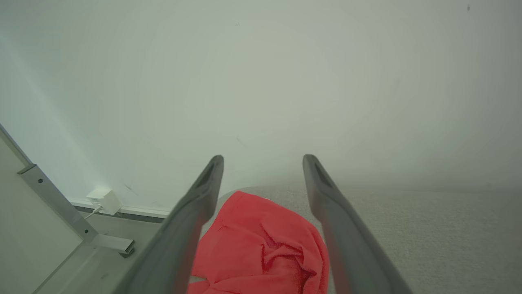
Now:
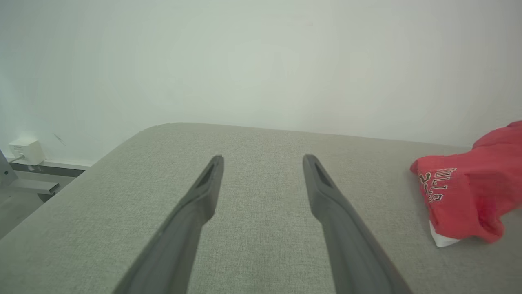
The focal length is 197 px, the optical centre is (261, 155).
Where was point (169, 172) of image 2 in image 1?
out of view
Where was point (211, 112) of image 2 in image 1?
[294, 160]
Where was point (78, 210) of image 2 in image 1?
out of view
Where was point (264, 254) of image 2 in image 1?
out of view
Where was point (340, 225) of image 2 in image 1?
on the gripper
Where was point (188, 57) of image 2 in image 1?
[261, 92]
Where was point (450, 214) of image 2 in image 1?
out of view
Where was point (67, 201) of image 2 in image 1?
out of view
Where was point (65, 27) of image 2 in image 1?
[115, 75]
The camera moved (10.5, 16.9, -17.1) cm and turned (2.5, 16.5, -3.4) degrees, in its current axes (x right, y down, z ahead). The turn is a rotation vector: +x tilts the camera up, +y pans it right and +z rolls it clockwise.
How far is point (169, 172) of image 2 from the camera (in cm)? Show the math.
In image 1: out of view, so can't triangulate
Depth by eye ≈ 30.3 cm
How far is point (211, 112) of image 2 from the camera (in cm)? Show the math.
In image 1: (294, 160)
Lens distortion: small
Corrected for the turn = (294, 160) rotated by (-2.5, -16.5, 3.4) degrees = (236, 169)
Shift in y = 169 − 112 = 57 px
Pixels from centre = 169 − 155 = 14 px
Depth = (focal length × move down − pixels from centre × move ahead) ÷ shift = (197 × 16.9 − 14 × (-17.1)) ÷ 57 = (3329.3 − (-239.4)) ÷ 57 = 3568.7 ÷ 57 = 62.6 cm
